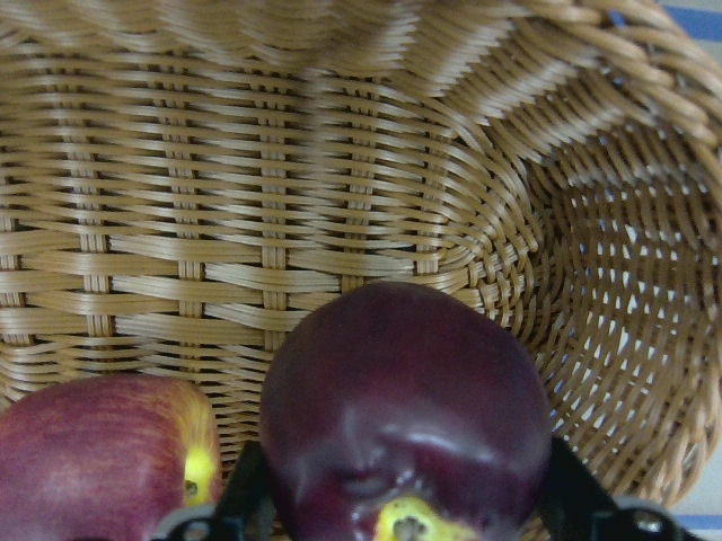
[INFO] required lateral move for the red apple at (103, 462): Left.
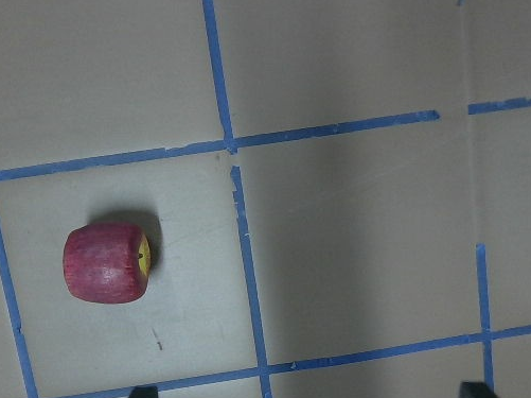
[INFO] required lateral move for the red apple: Left.
